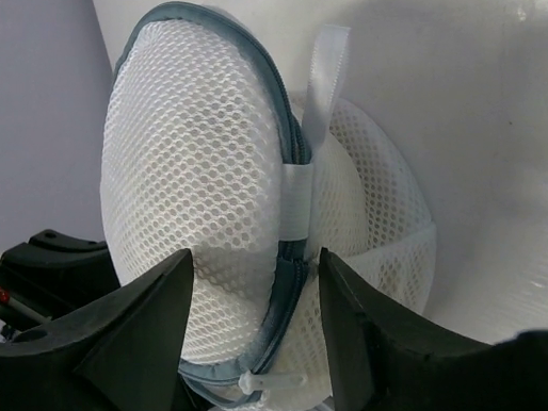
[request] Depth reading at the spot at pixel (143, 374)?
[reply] 9.0 cm
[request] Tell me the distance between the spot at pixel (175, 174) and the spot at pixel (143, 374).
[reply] 7.8 cm
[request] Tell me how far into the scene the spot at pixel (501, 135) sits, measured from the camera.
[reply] 17.0 cm
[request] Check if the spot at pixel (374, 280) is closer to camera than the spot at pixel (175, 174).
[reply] no
